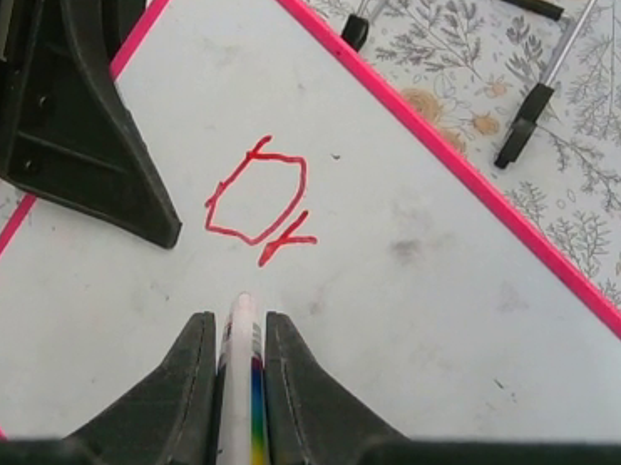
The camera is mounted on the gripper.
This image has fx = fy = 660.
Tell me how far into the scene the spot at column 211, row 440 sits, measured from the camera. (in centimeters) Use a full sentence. The distance from the camera to the spot at column 211, row 440 is 9.9 cm.
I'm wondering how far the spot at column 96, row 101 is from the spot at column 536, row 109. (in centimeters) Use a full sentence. Between the spot at column 536, row 109 and the spot at column 96, row 101, the distance is 34.8 cm.
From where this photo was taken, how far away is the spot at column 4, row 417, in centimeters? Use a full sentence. The camera's distance to the spot at column 4, row 417 comes out to 32.4 cm.
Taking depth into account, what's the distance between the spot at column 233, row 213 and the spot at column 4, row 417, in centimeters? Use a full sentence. The direct distance between the spot at column 233, row 213 and the spot at column 4, row 417 works out to 17.4 cm.
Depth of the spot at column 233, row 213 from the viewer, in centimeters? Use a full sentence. The spot at column 233, row 213 appears at a camera distance of 26.4 cm.
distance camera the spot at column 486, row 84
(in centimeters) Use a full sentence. The distance between the lens and the spot at column 486, row 84 is 54.4 cm.
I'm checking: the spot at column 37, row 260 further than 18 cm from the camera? Yes
